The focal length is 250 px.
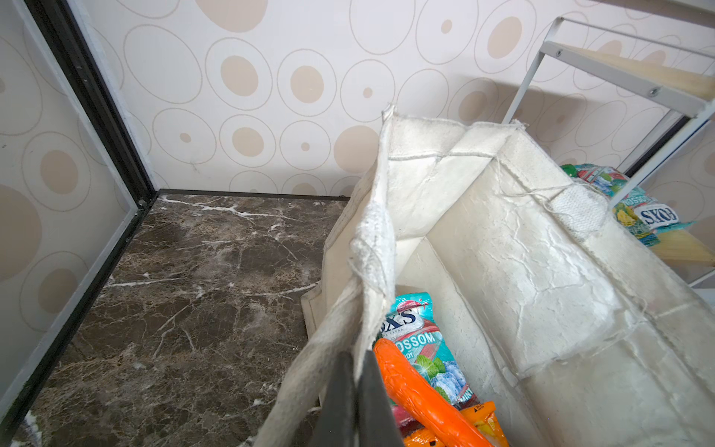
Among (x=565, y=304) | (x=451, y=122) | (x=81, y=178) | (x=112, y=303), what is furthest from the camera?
(x=81, y=178)

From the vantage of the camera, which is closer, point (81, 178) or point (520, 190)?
point (520, 190)

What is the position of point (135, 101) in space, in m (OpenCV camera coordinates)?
(-0.369, -0.195, 0.421)

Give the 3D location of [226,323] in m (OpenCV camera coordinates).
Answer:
(-0.178, 0.130, 0.349)

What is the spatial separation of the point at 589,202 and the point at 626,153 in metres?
0.710

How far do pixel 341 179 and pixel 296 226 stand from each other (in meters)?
0.160

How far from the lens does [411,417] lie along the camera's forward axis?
215 mm

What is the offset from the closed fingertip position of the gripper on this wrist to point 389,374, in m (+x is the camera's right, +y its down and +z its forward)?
(0.032, 0.072, 0.124)

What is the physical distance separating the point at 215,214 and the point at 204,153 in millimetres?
119

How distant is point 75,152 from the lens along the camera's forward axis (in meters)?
0.382

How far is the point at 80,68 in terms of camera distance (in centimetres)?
35.4

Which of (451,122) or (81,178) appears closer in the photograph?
(451,122)

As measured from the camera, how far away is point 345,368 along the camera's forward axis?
8.2 centimetres

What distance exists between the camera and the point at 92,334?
315 mm

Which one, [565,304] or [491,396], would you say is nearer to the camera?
[565,304]

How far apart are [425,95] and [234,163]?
40.7cm

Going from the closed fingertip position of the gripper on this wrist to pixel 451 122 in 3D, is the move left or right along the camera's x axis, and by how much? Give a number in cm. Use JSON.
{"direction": "right", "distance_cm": 7.0}

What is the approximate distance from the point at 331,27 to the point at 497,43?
11.53 inches

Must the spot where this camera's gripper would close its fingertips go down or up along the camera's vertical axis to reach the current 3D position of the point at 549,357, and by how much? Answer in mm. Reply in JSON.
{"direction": "down", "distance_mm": 60}

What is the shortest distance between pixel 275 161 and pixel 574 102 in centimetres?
65.3

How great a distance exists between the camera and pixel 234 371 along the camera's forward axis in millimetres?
312

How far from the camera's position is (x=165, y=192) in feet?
1.636

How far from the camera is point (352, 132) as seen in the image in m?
0.516

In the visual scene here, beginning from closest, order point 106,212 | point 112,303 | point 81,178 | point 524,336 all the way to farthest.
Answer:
point 524,336 < point 112,303 < point 81,178 < point 106,212

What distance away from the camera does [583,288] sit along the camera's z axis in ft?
0.668

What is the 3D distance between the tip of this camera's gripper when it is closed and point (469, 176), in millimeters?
209

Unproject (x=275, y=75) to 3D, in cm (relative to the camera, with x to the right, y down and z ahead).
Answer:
(-13.4, -23.8, 42.6)
